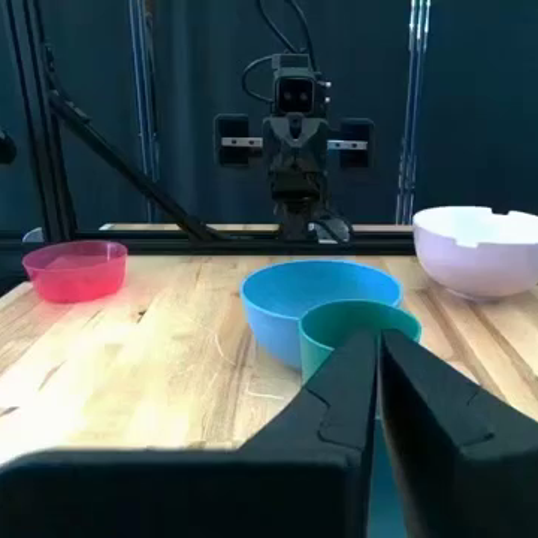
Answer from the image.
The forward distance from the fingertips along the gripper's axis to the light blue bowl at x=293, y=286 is 354 millimetres.
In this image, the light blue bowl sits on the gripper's left.
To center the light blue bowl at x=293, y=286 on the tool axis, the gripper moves 51 millimetres left and 130 millimetres down.
